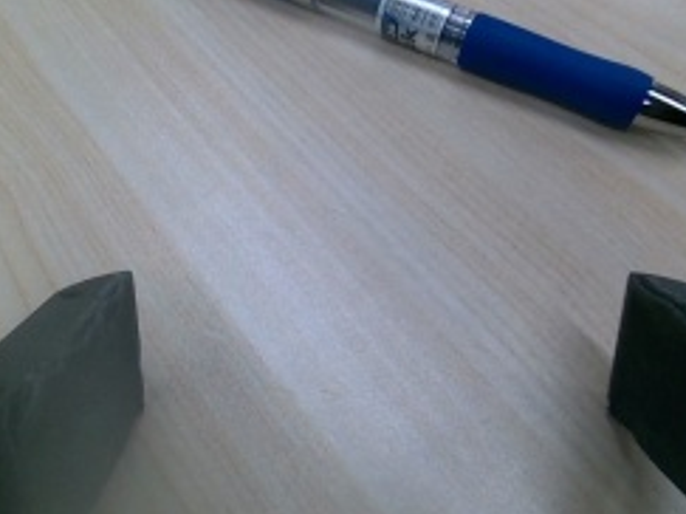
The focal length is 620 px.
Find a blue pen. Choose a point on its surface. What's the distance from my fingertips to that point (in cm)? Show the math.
Where the fingertips would meet: at (369, 306), depth ≈ 11.2 cm
Blue pen: at (602, 88), depth ≈ 12.6 cm
Ahead = object depth − fingertip depth = 12.6 − 11.2 = 1.4 cm
Right of the fingertips ≈ 4.9 cm
Down from the fingertips ≈ -4.4 cm
Straight-line distance = √(ahead² + right² + down²) = √(1.4² + 4.9² + (-4.4)²) = 6.7 cm
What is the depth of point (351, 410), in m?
0.10
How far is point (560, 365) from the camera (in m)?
0.11
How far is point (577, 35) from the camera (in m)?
0.15
